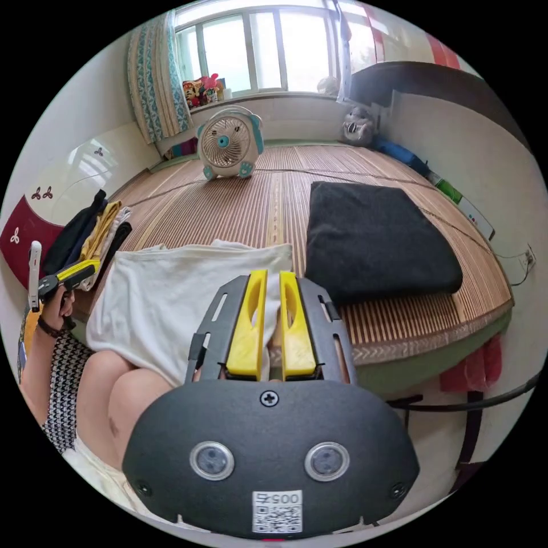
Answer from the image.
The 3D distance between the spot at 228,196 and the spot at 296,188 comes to 9.0 inches.
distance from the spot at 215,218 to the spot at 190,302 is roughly 10.0 inches
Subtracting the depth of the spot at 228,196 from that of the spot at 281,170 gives 3.8 inches.
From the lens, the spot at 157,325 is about 9.8 inches away.
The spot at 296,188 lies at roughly 18.5 inches from the camera.
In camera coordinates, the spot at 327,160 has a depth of 26.6 inches.
